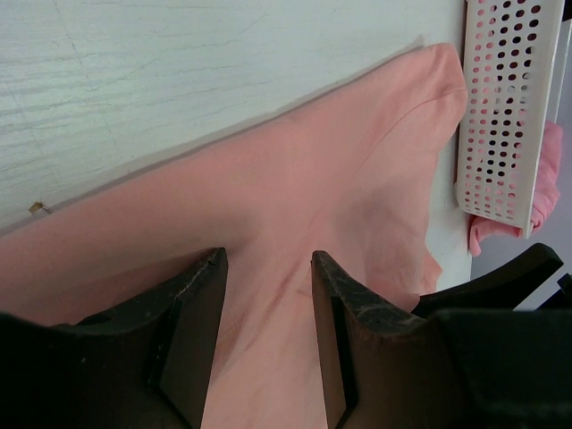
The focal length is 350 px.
how far is it the spot at pixel [489, 144] to the spot at pixel [231, 332]
[a] 20.8 cm
[b] 37.0 cm
[c] 65.8 cm
Answer: b
The spot at pixel [365, 215] is how far from the camera?
[a] 12.2 cm
[b] 25.0 cm
Answer: b
Which of these two is further from the camera: the spot at pixel [148, 400], the spot at pixel [231, 332]?
[a] the spot at pixel [231, 332]
[b] the spot at pixel [148, 400]
Answer: a
I'm checking: the spot at pixel [41, 72] further than 6 cm from the camera?
[a] Yes
[b] No
Answer: a
